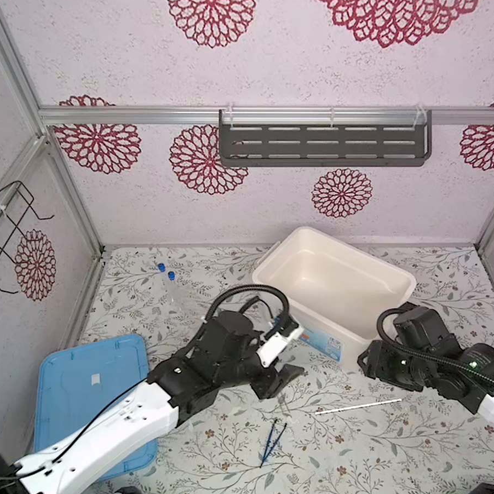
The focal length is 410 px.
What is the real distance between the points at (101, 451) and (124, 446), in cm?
3.1
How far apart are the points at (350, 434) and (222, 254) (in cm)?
63.0
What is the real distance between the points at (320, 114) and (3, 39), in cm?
66.3
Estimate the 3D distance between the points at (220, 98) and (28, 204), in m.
0.480
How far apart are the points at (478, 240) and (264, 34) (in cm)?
86.9
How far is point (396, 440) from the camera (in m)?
0.875
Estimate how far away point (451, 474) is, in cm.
83.2
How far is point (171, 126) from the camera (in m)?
0.987
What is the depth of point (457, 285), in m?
1.154
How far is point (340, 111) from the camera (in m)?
0.940
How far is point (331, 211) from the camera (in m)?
1.205
